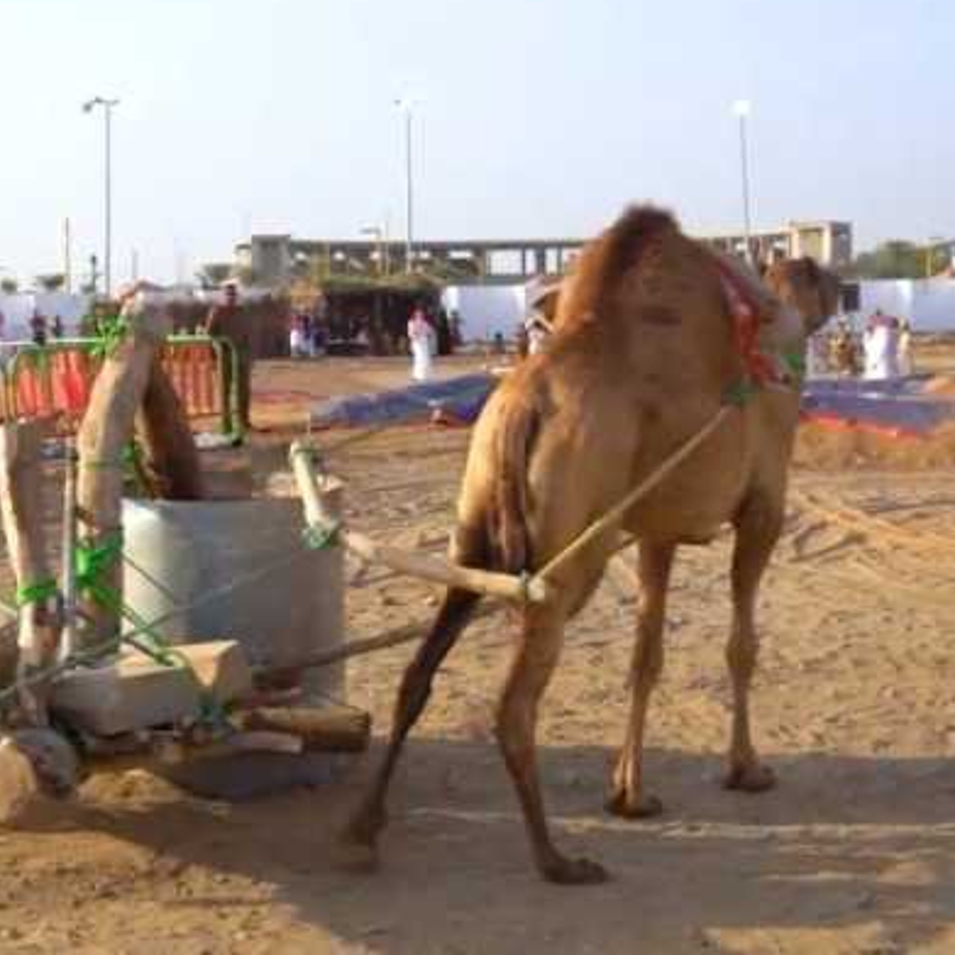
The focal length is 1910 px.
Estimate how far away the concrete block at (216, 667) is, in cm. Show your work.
Opposite edges: (172, 652), (245, 652)
Real span ≈ 24.4 cm
Span in the image = 245 − 172 = 73 px
Depth = focal length × real span / span in the image = 1910 × 24.4 / 73 = 638.4 cm
